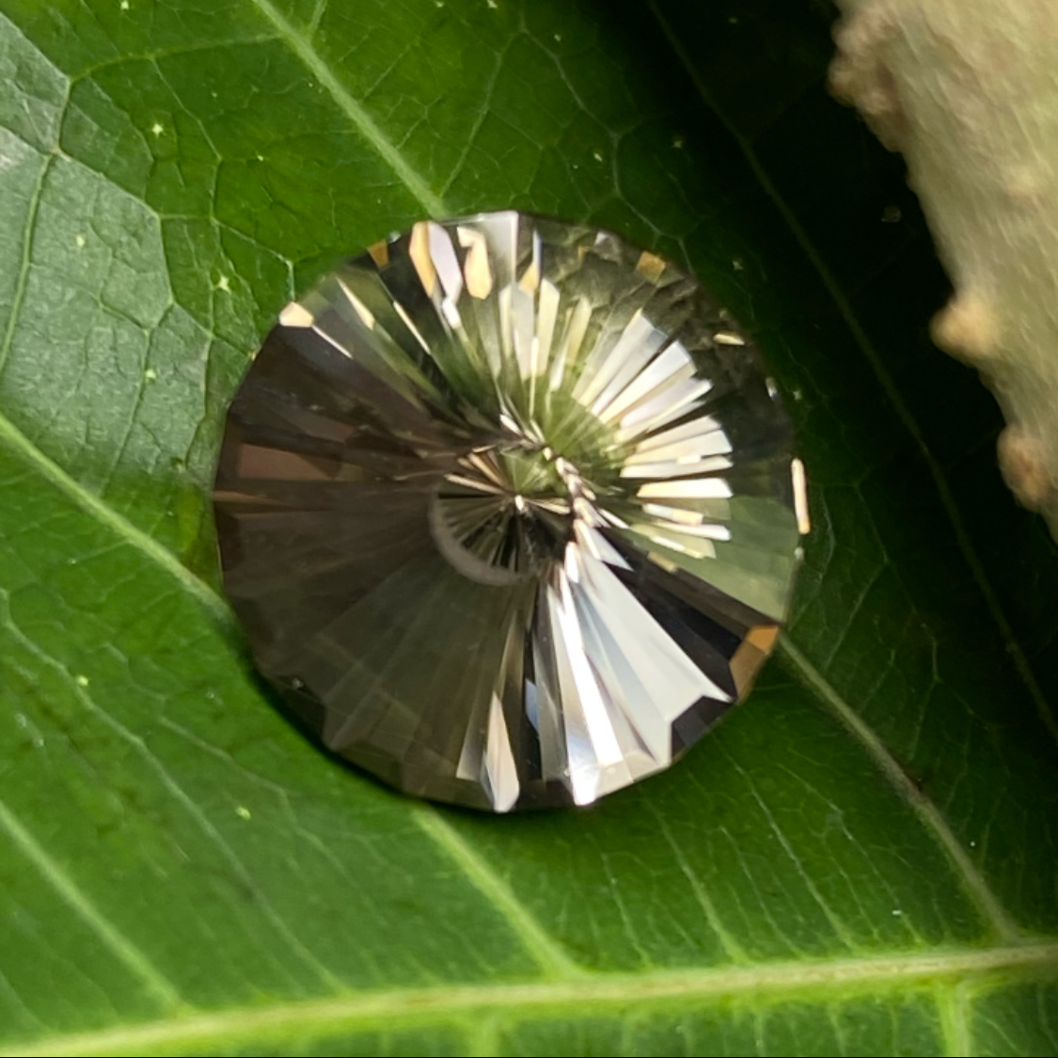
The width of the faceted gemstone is 1.5 cm.
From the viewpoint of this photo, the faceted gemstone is 4.6 cm away.
